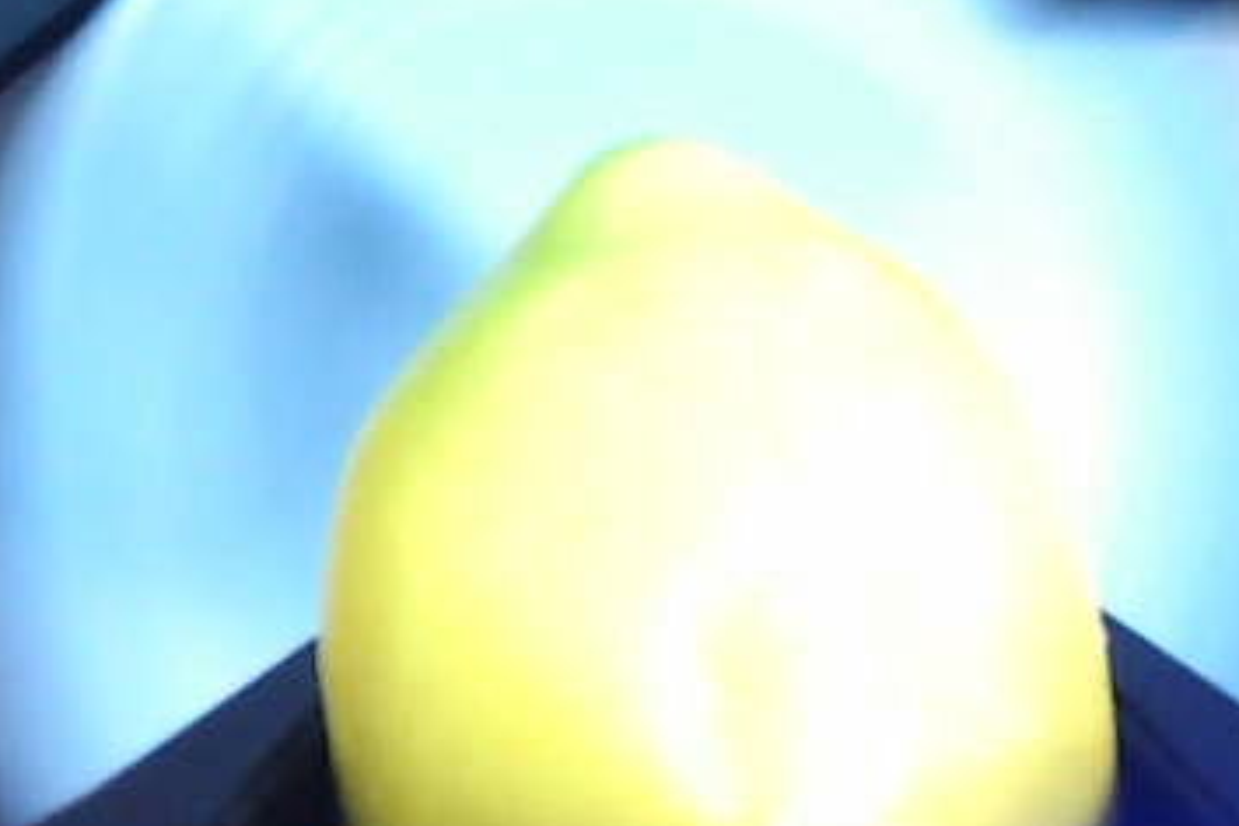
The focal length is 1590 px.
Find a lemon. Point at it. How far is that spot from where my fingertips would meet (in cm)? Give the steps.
Where the fingertips would meet: pixel (722, 641), depth ~ 13.3 cm
Lemon: pixel (722, 740), depth ~ 8.7 cm
Ahead = object depth - fingertip depth = 8.7 - 13.3 = -4.6 cm
Right of the fingertips ~ 0.0 cm
Down from the fingertips ~ -0.4 cm
Straight-line distance = sqrt(ahead**2 + right**2 + down**2) = sqrt((-4.6)**2 + 0.0**2 + (-0.4)**2) = 4.6 cm
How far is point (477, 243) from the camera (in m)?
0.327
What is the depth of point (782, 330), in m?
0.099
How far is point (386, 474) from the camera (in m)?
0.101
